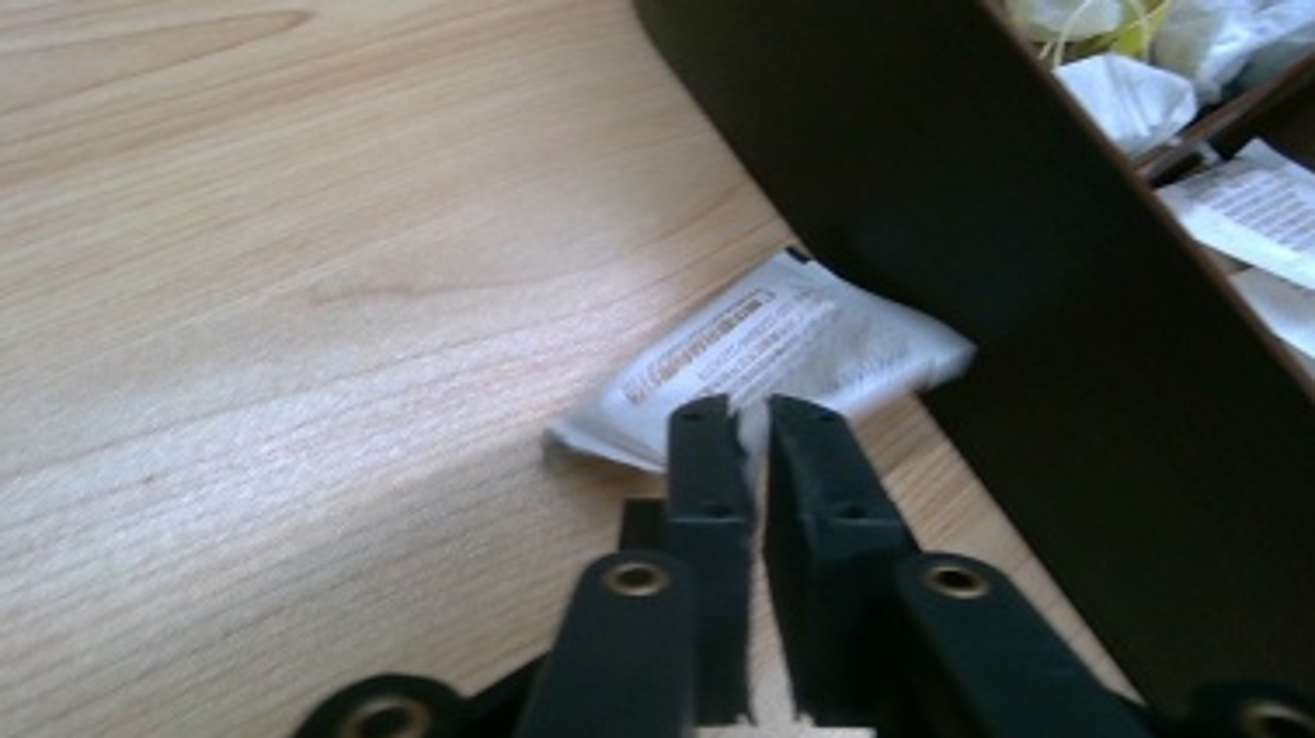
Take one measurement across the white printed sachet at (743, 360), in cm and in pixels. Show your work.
Real size ≈ 6.7 cm
Edge pixels: (550, 431), (897, 305)
Apparent size = sqrt((897 - 550)^2 + (431 - 305)^2) = 369 px
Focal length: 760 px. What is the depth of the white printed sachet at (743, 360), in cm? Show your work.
Depth = focal length * real size / apparent size = 760 * 6.7 / 369 = 13.8 cm
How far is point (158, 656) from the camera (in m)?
0.11
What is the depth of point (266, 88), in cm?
14.1
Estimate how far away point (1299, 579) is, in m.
0.11
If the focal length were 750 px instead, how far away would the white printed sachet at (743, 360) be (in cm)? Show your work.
Depth = focal length * real size / apparent size = 750 * 6.7 / 369 = 13.6 cm
